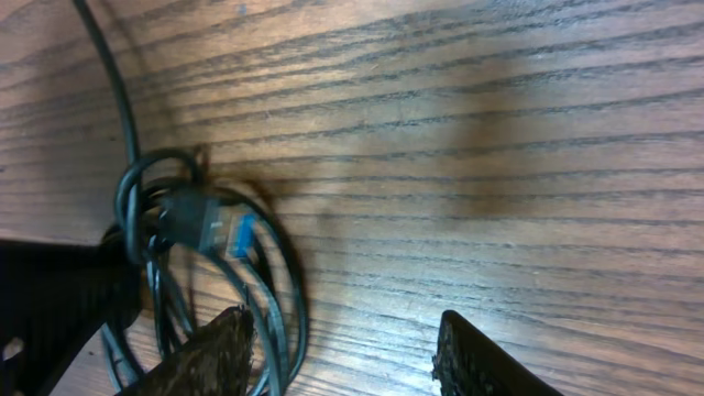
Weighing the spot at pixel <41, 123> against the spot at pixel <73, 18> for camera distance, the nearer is the spot at pixel <73, 18>.
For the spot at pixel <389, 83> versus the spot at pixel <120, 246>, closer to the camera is the spot at pixel <389, 83>.
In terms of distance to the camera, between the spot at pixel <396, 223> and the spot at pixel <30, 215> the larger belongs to the spot at pixel <30, 215>.
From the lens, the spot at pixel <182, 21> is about 0.127 m away.
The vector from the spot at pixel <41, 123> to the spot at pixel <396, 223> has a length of 0.169 m.
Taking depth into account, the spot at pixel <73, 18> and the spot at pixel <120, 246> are 0.096 m apart.
